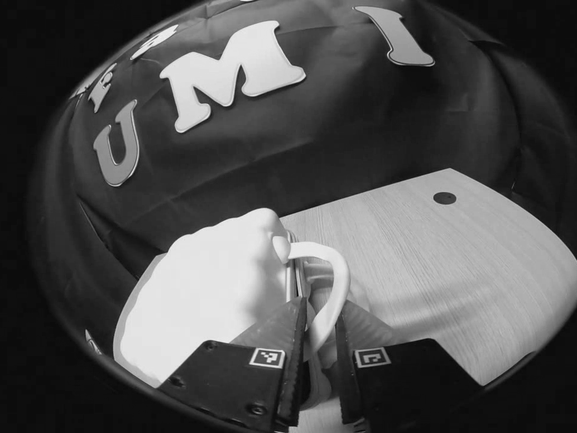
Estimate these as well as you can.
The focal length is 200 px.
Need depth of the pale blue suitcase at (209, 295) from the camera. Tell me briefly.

Roughly 6 inches from the viewpoint.

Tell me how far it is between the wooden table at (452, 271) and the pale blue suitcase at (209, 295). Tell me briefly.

Just about 12 inches.

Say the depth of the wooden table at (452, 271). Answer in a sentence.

I'd estimate 7 inches.

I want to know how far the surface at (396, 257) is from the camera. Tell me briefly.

About 10 inches from the camera.

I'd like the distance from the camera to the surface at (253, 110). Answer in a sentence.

It's 13 inches away.

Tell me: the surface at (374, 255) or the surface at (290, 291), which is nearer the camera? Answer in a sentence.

It's the surface at (290, 291).

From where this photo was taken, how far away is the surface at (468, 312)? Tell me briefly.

Around 5 inches.

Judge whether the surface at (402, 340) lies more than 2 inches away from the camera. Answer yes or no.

Yes

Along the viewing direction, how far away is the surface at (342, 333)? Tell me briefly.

Maybe 3 inches.

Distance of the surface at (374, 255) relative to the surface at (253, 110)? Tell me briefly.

About 16 inches.

